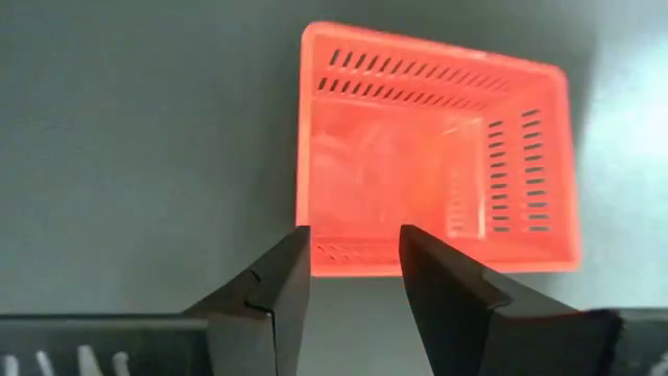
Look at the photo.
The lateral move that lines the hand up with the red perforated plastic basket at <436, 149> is 6 cm to the right.
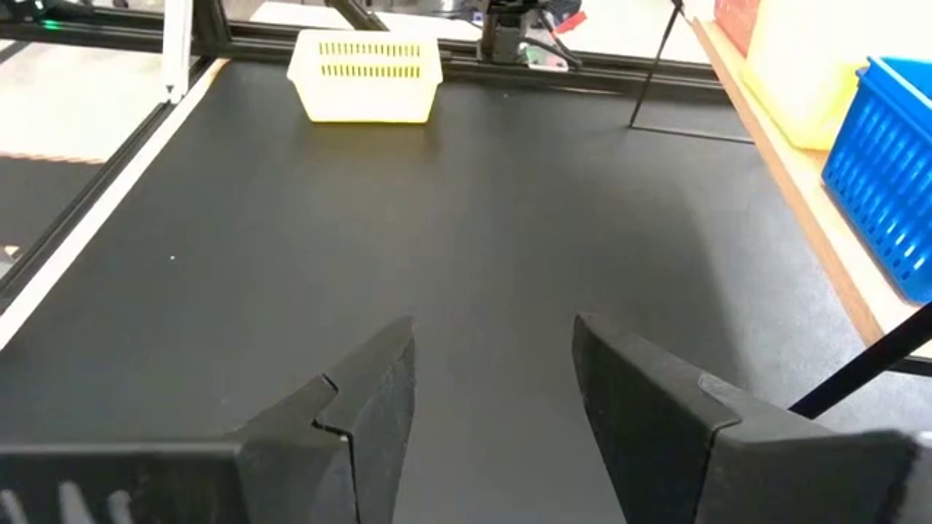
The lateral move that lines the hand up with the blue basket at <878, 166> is 18 cm to the right.
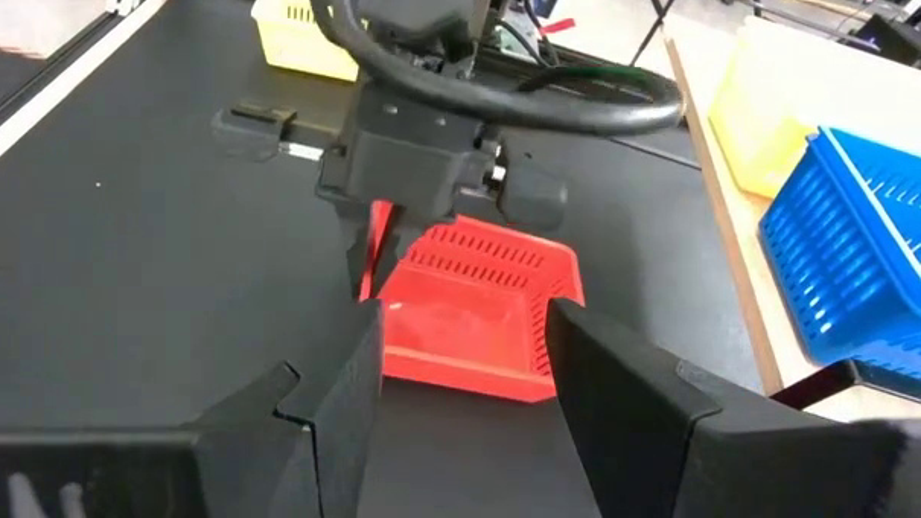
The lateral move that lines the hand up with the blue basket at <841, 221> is 17 cm to the right.
